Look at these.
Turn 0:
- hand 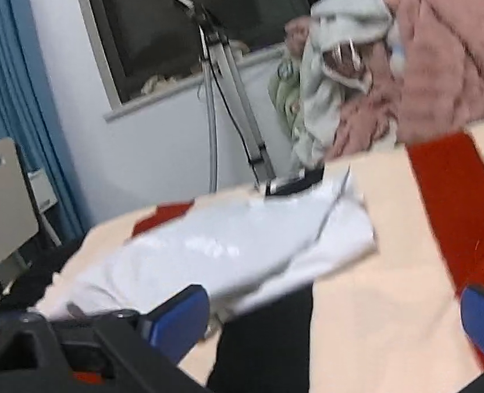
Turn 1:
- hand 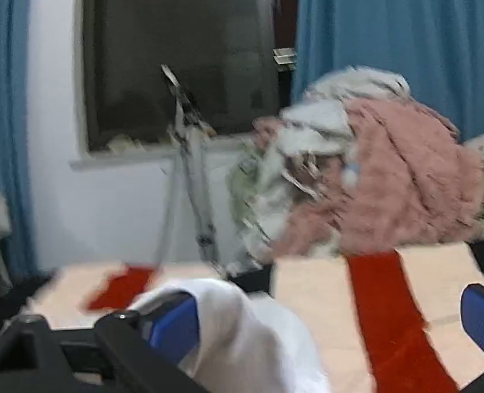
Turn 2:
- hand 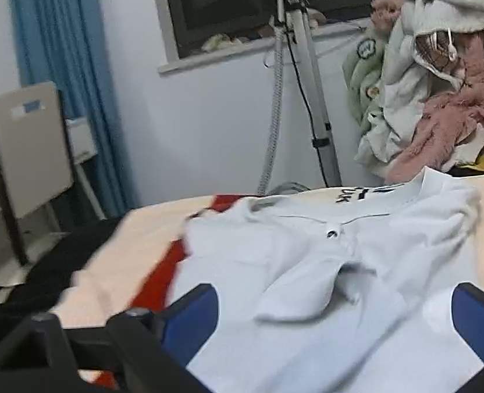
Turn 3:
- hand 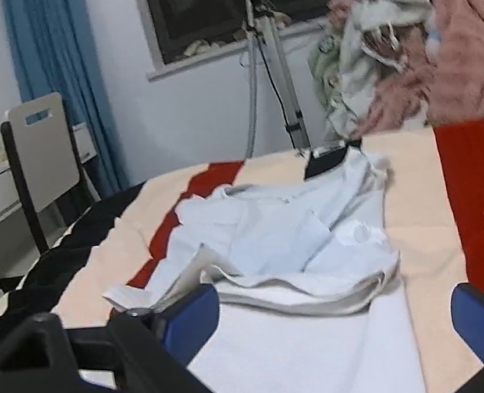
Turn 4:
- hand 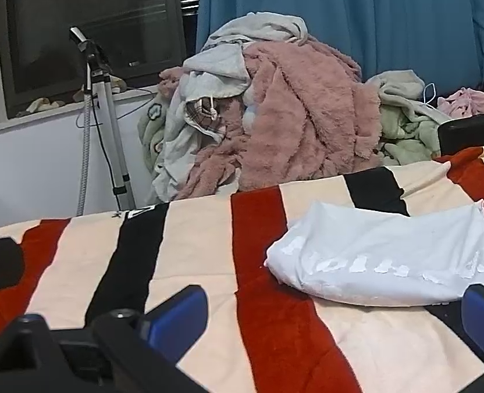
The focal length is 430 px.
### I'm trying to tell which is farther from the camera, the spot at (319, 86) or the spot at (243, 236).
spot at (319, 86)

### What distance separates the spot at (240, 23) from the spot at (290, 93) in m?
0.42

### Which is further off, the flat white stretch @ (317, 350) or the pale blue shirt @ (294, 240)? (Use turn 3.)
pale blue shirt

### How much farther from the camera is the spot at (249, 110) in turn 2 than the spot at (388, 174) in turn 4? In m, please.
0.86

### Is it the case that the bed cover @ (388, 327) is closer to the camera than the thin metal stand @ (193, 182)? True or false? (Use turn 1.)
true

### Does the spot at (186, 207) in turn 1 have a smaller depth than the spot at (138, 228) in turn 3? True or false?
false

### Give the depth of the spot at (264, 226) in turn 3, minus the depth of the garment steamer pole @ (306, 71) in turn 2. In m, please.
-0.73

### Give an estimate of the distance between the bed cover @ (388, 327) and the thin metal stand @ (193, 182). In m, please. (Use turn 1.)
1.12

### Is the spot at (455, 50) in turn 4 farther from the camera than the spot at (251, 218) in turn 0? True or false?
true

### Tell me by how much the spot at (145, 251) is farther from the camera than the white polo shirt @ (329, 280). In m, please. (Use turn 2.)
0.17

